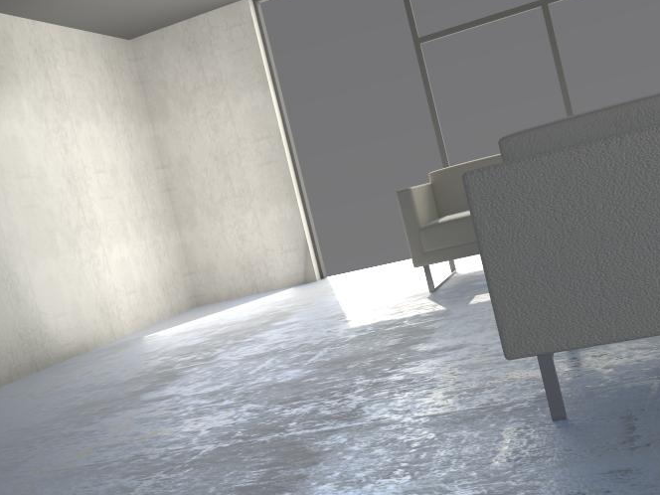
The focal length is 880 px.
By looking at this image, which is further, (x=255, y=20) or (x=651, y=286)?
(x=255, y=20)

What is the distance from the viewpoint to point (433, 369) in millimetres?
2884

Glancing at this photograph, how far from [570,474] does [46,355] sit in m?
4.77

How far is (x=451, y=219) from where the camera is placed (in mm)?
4855

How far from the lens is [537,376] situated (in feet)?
8.12

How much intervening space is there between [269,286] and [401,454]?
578 centimetres

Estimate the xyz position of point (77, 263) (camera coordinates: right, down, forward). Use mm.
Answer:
(-1861, 121, 6378)

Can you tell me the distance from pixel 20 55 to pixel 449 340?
14.3 feet

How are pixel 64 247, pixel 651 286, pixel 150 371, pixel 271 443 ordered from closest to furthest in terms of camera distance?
pixel 651 286
pixel 271 443
pixel 150 371
pixel 64 247

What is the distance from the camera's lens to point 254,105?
7617 millimetres

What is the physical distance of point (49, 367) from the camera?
5812mm

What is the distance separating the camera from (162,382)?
3971 mm

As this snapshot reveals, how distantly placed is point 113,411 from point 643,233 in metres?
2.32

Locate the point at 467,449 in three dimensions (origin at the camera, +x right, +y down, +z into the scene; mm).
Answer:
(301, 444, 1957)

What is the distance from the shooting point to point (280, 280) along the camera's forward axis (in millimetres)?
7732

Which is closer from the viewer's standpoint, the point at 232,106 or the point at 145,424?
the point at 145,424

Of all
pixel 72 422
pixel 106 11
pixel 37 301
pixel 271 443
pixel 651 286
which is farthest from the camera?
pixel 106 11

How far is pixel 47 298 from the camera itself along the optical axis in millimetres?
5953

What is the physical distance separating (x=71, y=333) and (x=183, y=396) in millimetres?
2928

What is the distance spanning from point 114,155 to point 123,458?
4940 mm

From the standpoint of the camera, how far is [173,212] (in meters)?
7.96

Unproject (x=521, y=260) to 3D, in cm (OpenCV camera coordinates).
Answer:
(42, 3, 199)

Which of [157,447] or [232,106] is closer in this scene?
[157,447]
